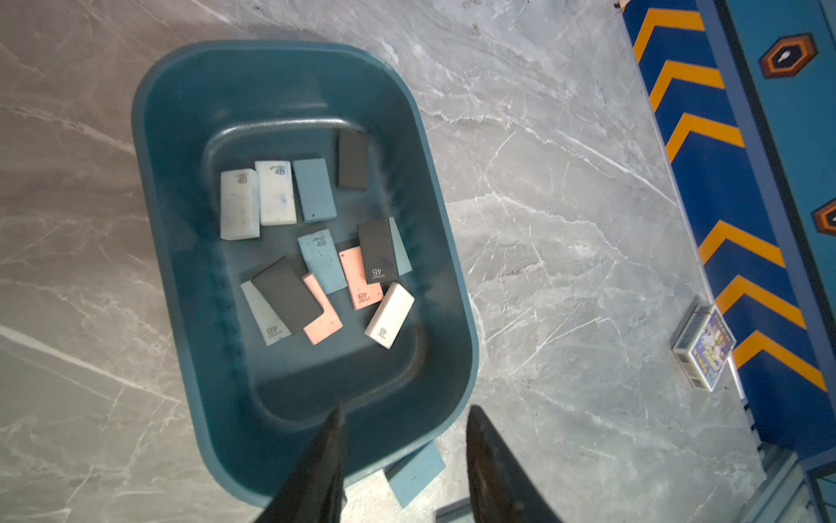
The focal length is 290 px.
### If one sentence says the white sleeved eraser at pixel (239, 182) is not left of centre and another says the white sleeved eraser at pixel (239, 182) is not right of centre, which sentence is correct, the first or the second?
The second

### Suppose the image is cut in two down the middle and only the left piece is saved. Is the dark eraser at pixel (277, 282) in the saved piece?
Yes

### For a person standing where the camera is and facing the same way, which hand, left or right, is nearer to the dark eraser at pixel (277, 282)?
Left

